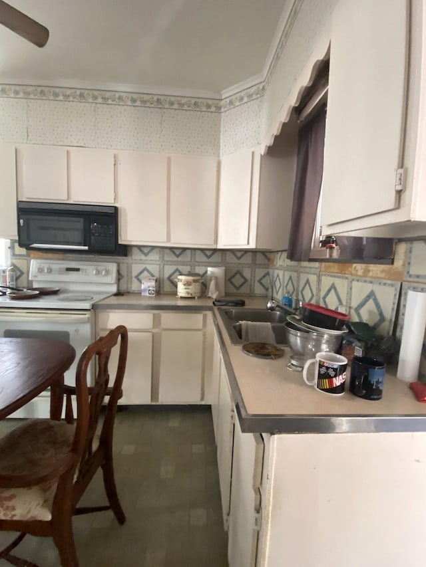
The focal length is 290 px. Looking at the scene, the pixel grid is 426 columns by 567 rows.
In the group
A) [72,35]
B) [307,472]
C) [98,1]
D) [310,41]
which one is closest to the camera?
[307,472]

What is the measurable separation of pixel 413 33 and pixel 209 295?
81.4 inches

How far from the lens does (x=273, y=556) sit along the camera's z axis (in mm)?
716

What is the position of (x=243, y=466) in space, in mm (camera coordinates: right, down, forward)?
(96, 583, 907)

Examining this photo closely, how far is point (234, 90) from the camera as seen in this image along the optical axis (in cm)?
225

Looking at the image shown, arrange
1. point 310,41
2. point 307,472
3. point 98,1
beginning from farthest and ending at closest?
1. point 98,1
2. point 310,41
3. point 307,472

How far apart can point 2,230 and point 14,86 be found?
3.78ft

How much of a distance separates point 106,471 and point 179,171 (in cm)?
208

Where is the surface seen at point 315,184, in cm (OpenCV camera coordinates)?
(59, -57, 164)

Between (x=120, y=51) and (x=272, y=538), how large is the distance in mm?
2595

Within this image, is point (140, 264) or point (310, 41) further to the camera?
point (140, 264)

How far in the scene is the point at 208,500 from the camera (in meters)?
1.52

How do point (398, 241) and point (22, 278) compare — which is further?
point (22, 278)

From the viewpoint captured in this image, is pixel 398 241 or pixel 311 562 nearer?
pixel 311 562

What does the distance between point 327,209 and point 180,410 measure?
2048 mm

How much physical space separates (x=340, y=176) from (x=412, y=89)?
0.92 feet

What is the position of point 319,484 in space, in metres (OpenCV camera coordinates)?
(0.26, 0.50, 0.71)

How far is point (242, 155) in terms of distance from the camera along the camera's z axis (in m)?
2.18

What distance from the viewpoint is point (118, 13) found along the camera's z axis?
1577 mm

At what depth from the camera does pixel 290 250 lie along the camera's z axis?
6.42 ft

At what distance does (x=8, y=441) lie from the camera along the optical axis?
1.14m

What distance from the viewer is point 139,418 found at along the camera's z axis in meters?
2.24

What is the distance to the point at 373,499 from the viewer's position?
28.2 inches
